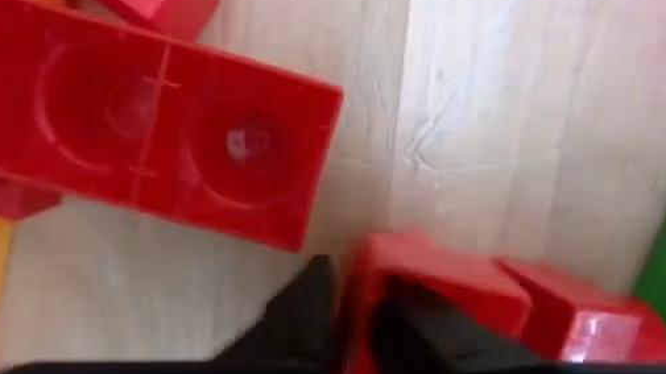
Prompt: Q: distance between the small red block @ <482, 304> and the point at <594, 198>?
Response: Approx. 7 centimeters.

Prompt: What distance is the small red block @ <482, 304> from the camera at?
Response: Approx. 8 centimeters.

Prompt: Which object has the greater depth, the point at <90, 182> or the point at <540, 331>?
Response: The point at <540, 331>.

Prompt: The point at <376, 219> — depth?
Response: Approx. 12 centimeters.

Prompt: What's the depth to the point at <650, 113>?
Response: Approx. 13 centimeters.

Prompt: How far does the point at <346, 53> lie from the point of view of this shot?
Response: Approx. 11 centimeters.

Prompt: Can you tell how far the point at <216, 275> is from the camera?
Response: Approx. 12 centimeters.

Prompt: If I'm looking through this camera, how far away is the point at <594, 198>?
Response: Approx. 13 centimeters.

